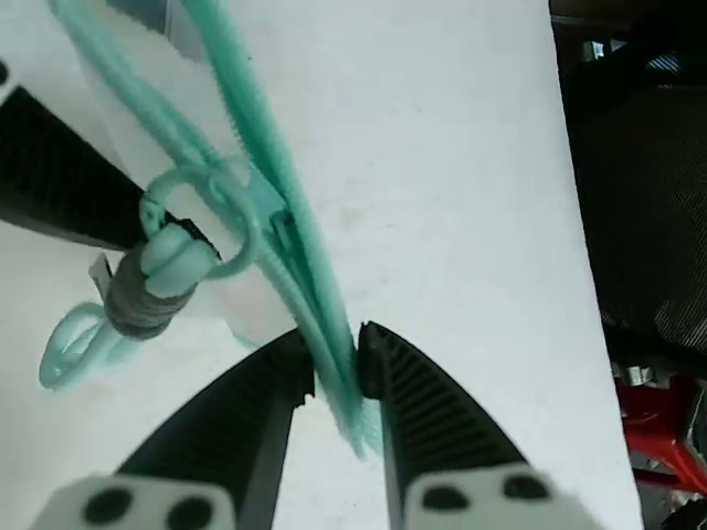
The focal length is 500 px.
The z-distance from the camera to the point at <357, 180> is 38.7 centimeters.
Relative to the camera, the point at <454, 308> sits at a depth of 43.0 centimeters.
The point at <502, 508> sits 7.5 centimeters from the camera.
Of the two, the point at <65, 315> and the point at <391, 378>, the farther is the point at <65, 315>.
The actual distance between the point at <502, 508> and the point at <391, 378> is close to 4.3 centimeters.
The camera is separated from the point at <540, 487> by 7.9 centimeters.
